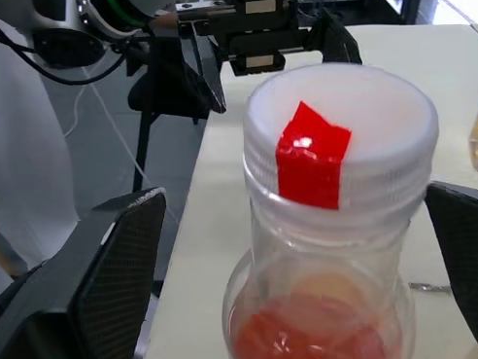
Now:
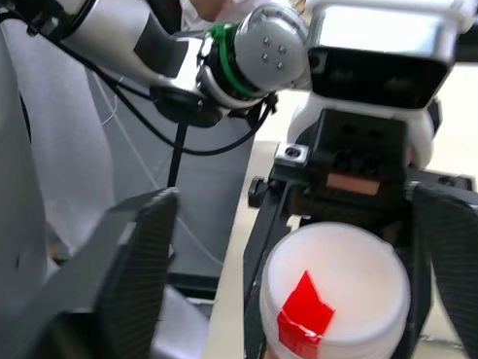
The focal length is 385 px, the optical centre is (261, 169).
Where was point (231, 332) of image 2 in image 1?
[186, 296]
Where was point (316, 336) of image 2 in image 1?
moved
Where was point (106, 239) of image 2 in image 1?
on the gripper
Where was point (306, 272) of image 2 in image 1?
moved
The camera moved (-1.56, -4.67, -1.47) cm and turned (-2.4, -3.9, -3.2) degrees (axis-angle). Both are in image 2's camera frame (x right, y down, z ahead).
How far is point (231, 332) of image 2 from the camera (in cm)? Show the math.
In image 1: (186, 296)
Lens distortion: small
Without the rotation = (186, 296) rotated by (2.4, 3.9, 3.2) degrees = (207, 273)
Shift in y = 273 - 332 = -59 px
Pixels from centre = 273 - 169 = 104 px
Depth = (focal length * move down - pixels from centre * move ahead) / shift = (385 * (-4.67) - 104 * (-1.47)) / (-59) = (-1797.95 - (-152.88)) / (-59) = -1645.07 / (-59) = 27.9 cm
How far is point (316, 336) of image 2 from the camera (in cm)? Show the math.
In image 1: it moved, so can't triangulate
Depth by eye: about 8.8 cm
